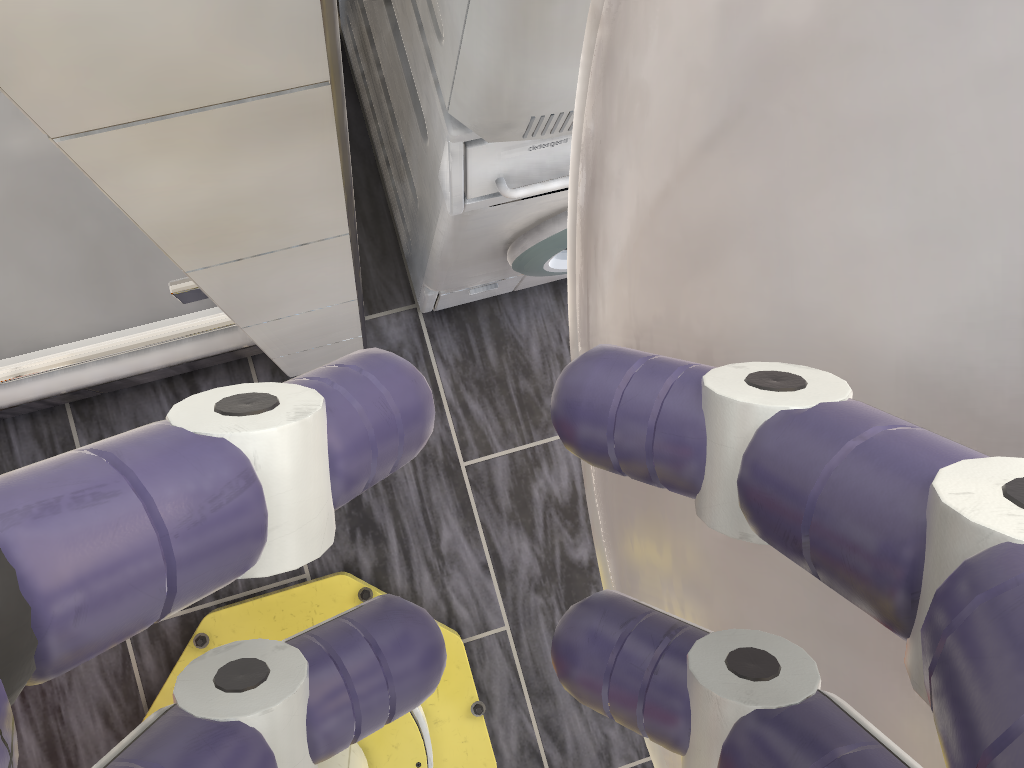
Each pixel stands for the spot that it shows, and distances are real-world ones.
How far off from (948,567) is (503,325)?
1553 mm

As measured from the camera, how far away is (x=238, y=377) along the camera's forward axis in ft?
5.186

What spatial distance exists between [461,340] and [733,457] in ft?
4.913

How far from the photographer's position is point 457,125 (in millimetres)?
841

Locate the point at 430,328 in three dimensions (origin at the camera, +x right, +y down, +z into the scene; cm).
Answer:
(-14.8, -10.1, 163.8)

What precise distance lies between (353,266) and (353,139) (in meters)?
0.856

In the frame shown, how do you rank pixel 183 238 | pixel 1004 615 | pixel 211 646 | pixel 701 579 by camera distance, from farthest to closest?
pixel 211 646, pixel 183 238, pixel 701 579, pixel 1004 615

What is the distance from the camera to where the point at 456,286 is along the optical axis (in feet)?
4.701

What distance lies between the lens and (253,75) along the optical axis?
0.422 metres

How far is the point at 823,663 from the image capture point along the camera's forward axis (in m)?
0.252

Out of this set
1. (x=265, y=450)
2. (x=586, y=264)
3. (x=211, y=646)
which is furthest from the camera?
(x=211, y=646)

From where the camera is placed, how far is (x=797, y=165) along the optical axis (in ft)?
0.790

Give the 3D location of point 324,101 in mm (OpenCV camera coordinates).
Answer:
(-98, -148, 473)

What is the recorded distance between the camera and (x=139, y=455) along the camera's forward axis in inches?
5.16

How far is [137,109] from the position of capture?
0.423 m

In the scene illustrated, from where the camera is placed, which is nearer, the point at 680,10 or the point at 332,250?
the point at 680,10

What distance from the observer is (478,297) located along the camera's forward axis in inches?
63.09

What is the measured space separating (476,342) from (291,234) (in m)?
0.952

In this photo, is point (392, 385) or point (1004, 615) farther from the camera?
point (392, 385)

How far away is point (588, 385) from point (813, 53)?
0.118m

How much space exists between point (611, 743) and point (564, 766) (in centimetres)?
9.3

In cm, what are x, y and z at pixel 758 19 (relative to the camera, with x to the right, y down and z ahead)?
(7.0, -10.4, 25.8)

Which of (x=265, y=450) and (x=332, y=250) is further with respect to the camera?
(x=332, y=250)
